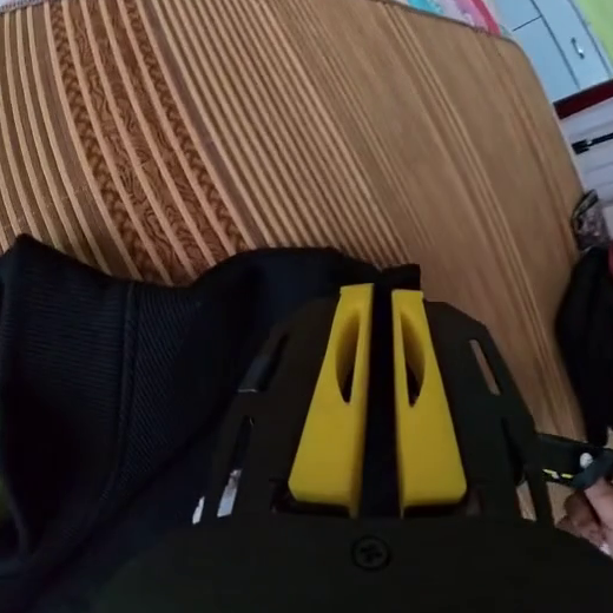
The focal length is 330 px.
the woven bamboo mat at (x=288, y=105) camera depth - 0.234 meters.
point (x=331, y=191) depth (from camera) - 0.248 meters.
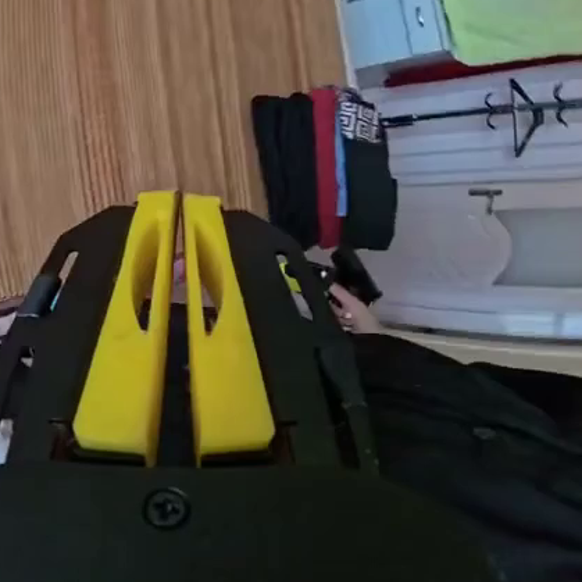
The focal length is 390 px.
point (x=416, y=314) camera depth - 2.833 meters.
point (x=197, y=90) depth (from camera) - 0.638 meters.
